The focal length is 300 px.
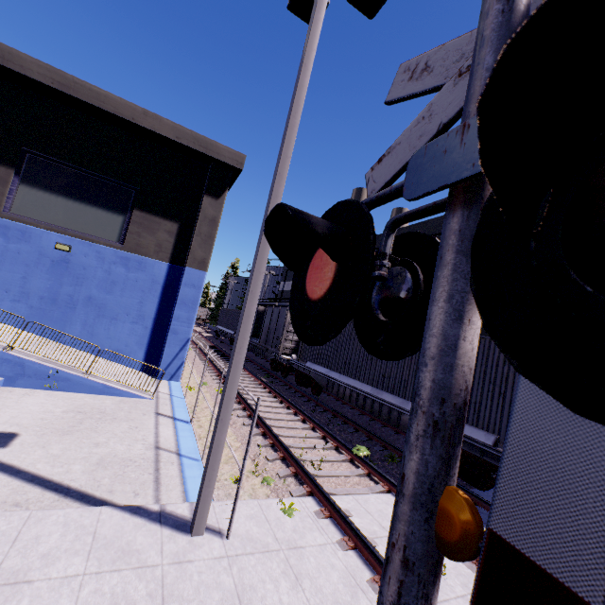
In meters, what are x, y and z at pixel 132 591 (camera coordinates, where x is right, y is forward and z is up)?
(-1.87, 3.33, -3.18)

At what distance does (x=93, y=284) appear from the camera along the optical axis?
12367 mm

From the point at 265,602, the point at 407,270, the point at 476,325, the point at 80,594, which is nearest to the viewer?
the point at 476,325

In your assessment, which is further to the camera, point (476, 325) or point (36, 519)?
point (36, 519)

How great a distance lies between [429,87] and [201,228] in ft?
43.5

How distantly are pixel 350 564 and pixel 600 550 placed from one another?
505 cm

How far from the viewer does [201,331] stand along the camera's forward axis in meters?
48.8

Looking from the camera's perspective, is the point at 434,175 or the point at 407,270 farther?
the point at 407,270

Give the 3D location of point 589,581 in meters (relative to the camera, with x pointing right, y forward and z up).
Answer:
(0.61, 0.64, -0.59)

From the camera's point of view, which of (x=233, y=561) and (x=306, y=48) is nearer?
(x=233, y=561)

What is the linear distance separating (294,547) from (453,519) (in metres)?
4.75

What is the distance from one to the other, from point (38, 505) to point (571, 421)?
21.0 ft

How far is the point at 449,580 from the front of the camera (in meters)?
4.55

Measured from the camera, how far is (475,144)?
100 centimetres

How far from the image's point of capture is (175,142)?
42.3 ft

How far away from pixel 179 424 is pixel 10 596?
5581 millimetres

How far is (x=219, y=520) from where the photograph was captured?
4.79 metres

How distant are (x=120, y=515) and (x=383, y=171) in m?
5.65

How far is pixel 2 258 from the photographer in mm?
11156

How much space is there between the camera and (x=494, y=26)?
116 centimetres

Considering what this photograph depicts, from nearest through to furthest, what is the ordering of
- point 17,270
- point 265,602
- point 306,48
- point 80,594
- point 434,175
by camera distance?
point 434,175, point 80,594, point 265,602, point 306,48, point 17,270

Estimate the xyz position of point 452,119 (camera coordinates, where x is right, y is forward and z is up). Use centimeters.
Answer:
(74, 150, 91)

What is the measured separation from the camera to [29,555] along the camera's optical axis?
11.5ft
